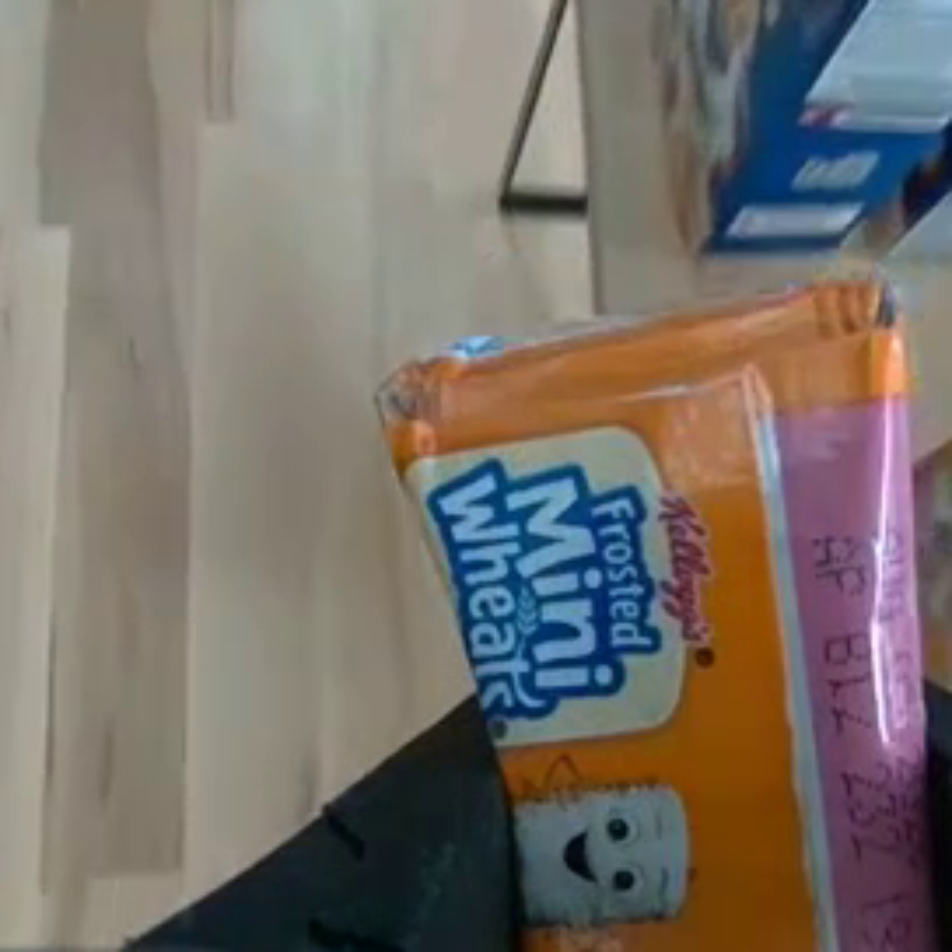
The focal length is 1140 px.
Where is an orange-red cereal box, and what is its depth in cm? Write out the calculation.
Location: (652, 463)
Edge pixels: (497, 740), (923, 711)
Size in pixels = √((923 - 497)² + (740 - 711)²) = 427 px
Actual size ≈ 3.2 cm
Depth = focal length · actual size / size in pixels = 1140 · 3.2 / 427 = 8.5 cm
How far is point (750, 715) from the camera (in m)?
0.08
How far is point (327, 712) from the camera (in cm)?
39.7
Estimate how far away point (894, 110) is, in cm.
23.9
